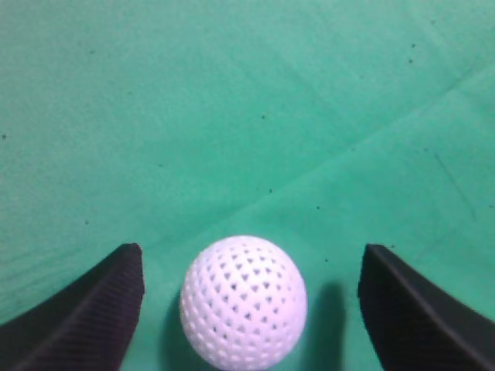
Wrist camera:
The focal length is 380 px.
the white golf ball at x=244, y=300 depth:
4.1 inches.
